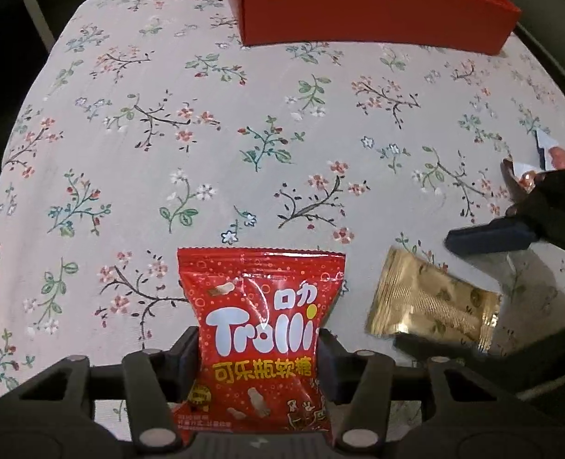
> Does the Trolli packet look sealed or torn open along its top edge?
Sealed
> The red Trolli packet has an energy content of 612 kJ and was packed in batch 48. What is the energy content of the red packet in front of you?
The red packet has an energy content of 612 kJ.
> Less than 7 in between the lens and pixel [328, 105]?
no
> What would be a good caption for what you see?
A red Trolli packet sits between dark gripper fingers on a flower-patterned surface.
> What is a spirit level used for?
A spirit level is used to check whether a surface is perfectly horizontal or vertical.
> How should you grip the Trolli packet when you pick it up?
Squeeze it gently from both sides so the thin wrapper doesn't tear.
